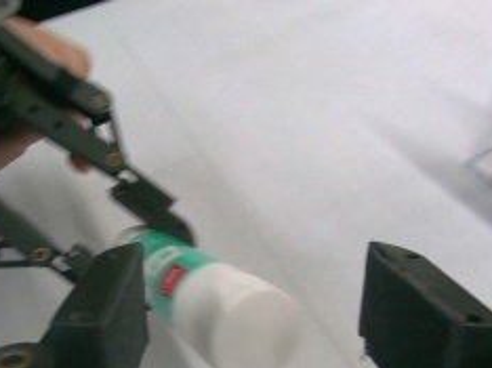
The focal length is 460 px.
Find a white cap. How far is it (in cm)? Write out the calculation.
Position in the image: (238, 316)
Edges: (188, 275), (285, 363)
Apparent size = √((285 - 188)² + (363 - 275)²) = 131 px
True size ≈ 3.7 cm
Depth = focal length × true size / apparent size = 460 × 3.7 / 131 = 13.0 cm
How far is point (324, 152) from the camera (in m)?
0.29
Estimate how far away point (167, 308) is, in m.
0.14
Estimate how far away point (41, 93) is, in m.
0.18
